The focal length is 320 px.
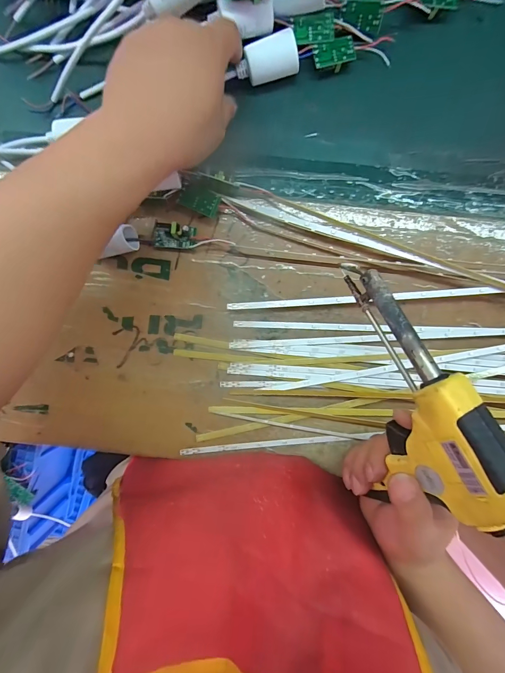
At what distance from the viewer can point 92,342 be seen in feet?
1.054

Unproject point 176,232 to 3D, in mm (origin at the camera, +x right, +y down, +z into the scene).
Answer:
(-69, -95, 294)

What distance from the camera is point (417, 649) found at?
0.698 feet

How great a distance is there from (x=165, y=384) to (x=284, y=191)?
22.0 cm

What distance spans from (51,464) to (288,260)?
69.9 centimetres

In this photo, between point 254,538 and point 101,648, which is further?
point 254,538

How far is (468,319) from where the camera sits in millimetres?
308

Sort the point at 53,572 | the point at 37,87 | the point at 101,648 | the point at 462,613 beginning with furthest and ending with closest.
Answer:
1. the point at 37,87
2. the point at 462,613
3. the point at 53,572
4. the point at 101,648

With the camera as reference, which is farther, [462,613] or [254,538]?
[462,613]

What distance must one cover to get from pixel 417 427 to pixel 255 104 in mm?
303

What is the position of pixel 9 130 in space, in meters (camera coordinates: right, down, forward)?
(-0.230, -0.195, 0.307)

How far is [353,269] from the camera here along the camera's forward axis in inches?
9.48

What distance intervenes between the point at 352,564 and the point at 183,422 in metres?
0.186

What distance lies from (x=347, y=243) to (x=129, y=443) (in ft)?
0.938

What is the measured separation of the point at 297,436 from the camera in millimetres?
322

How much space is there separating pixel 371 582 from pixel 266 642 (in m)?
0.104

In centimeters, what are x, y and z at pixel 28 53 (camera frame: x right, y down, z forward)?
(-20.6, -26.0, 29.7)

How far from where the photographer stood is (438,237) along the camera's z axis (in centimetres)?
30.3

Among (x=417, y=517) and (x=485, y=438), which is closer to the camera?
(x=485, y=438)

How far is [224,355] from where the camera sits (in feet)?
1.033

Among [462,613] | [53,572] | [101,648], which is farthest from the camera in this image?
[462,613]

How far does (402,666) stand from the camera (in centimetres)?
20.2

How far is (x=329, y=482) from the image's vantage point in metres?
0.312
